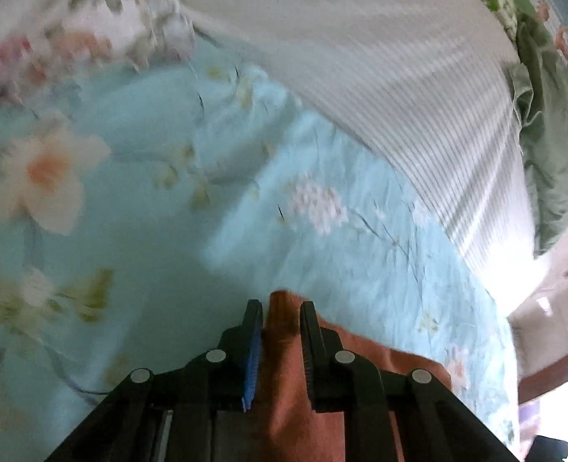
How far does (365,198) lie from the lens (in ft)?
1.01

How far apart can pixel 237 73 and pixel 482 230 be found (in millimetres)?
571

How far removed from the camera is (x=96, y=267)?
0.11 m

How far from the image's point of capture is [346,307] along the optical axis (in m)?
0.22

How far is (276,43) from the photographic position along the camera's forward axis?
276 mm

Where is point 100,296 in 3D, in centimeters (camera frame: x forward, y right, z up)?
(10.8, -10.0, -3.4)

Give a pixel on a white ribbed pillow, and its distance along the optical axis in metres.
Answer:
(390,90), 0.298 metres

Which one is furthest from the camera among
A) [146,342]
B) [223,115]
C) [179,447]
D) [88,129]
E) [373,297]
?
[373,297]

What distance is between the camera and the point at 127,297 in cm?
11.8

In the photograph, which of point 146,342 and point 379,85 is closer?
point 146,342

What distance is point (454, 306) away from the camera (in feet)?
1.25

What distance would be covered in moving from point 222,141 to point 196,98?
59mm

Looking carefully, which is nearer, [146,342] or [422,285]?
[146,342]

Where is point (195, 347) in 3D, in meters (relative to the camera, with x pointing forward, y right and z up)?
(0.128, -0.051, -0.066)

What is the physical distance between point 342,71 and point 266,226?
25.2 cm

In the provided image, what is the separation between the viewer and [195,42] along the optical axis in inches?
9.69

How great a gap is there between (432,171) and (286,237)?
324mm

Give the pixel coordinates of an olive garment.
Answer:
(546,152)

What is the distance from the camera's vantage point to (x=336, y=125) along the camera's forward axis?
0.34 metres
